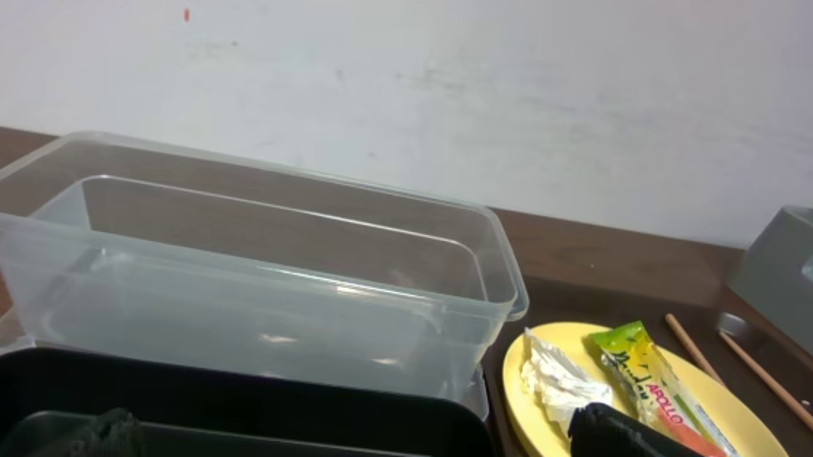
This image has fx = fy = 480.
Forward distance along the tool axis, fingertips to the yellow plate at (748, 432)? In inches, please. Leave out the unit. 6.6
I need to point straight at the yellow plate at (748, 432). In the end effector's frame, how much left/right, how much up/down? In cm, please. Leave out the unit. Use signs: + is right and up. 26.9, -17.3
